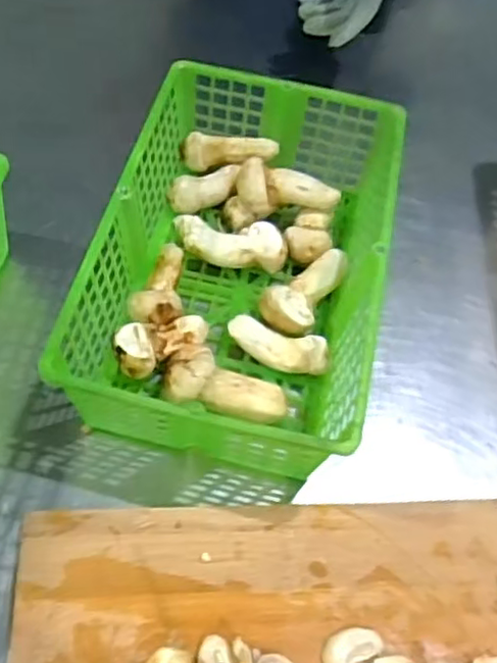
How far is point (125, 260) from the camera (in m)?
0.515
